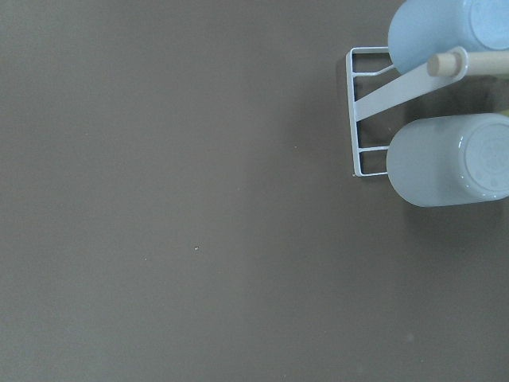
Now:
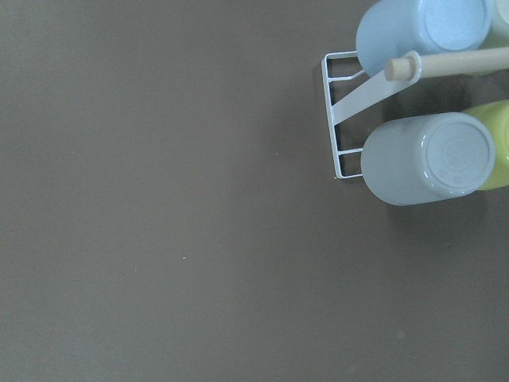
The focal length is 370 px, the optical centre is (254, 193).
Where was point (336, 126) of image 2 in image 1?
[358, 122]
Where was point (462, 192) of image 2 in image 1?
[494, 196]
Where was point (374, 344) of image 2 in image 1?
[384, 346]
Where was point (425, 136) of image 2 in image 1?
[462, 136]
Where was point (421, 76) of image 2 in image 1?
[467, 73]
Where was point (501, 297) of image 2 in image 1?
out of view
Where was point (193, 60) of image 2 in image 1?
[216, 47]
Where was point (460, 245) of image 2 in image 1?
[474, 250]
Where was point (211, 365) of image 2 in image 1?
[218, 360]
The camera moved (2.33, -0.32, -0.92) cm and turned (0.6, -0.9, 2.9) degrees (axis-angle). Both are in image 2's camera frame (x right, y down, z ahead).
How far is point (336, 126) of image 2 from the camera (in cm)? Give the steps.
In image 1: (358, 122)
Lens distortion: small
Without the rotation = (358, 122) rotated by (-0.6, 0.9, -2.9) degrees = (360, 120)
Shift in x = 360 - 336 = 24 px
Pixels from centre = 360 - 254 = 106 px
Depth = (focal length * move right - pixels from centre * move ahead) / shift = (370 * 2.33 - 106 * (-0.92)) / 24 = (862.1 - (-97.52)) / 24 = 959.62 / 24 = 40.0 cm
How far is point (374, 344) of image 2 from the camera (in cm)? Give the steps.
In image 1: (384, 346)
Lens distortion: small
Without the rotation = (384, 346) rotated by (-0.6, 0.9, -2.9) degrees = (399, 344)
Shift in x = 399 - 374 = 25 px
Pixels from centre = 399 - 254 = 145 px
Depth = (focal length * move right - pixels from centre * move ahead) / shift = (370 * 2.33 - 145 * (-0.92)) / 25 = (862.1 - (-133.4)) / 25 = 995.5 / 25 = 39.8 cm
